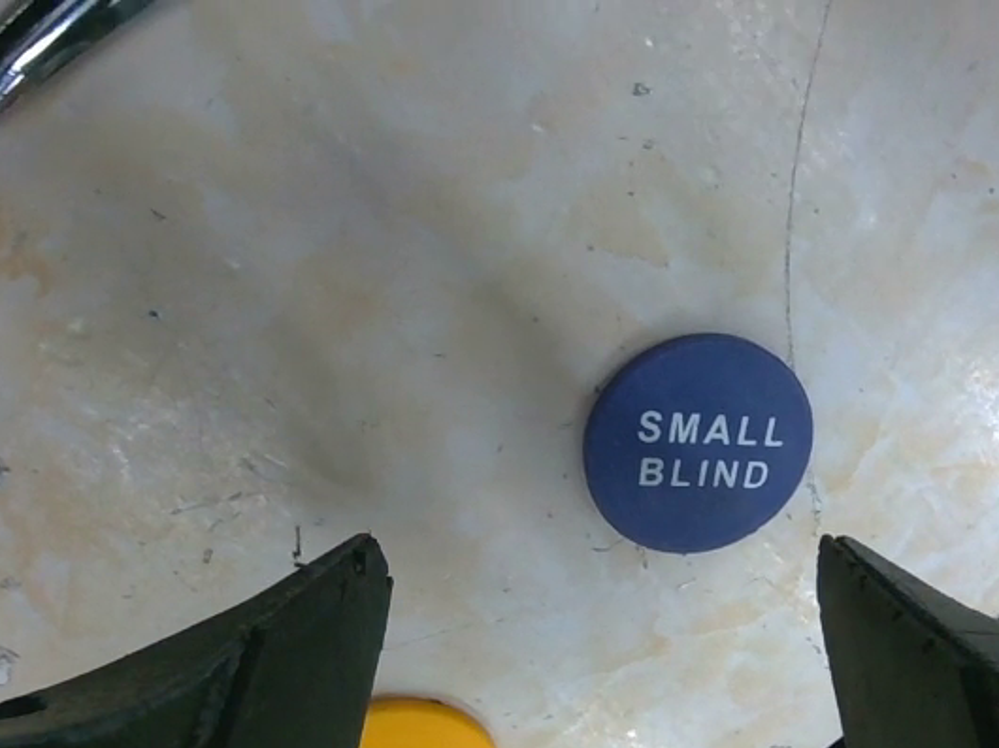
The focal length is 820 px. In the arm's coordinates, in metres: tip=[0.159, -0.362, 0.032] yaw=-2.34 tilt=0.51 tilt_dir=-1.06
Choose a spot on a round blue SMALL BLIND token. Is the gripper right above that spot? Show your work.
Round blue SMALL BLIND token: pixel (696, 438)
Going straight down, the gripper lands at: (584, 506)
Offset right in the image ≈ 0.022 m
Offset up in the image ≈ 0.016 m
Image right, in the arm's axes = (cos(yaw), sin(yaw)) = (cos(-2.34), sin(-2.34)) = (-0.696, -0.718)
Image up, in the arm's axes = (-sin(yaw), cos(yaw)) = (0.718, -0.696)
Move = offset right × image right + offset up × image up = 0.022 × (-0.696, -0.718) + 0.016 × (0.718, -0.696) = (-0.004, -0.027) m
Target = tip + move = (0.159, -0.362) + (-0.004, -0.027) = (0.155, -0.389) m
Distance to move = √((-0.004)² + (-0.027)²) = 0.027 m
Lined up (within 0.02 m)? 0.027 ≥ 0.02, so no
